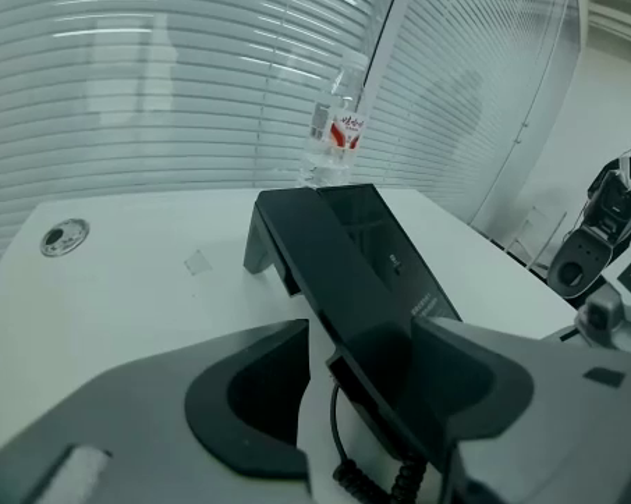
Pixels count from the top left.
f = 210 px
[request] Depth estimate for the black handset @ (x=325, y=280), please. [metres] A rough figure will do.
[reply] I'd estimate 0.11 m.
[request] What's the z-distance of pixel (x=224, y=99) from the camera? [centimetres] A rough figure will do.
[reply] Approximately 27 cm.
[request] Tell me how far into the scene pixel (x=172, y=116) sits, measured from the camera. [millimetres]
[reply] Maybe 251 mm.
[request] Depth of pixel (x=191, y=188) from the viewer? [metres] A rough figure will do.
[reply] It's roughly 0.34 m from the lens.
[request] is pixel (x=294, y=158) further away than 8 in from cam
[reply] yes
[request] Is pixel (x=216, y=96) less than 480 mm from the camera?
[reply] yes
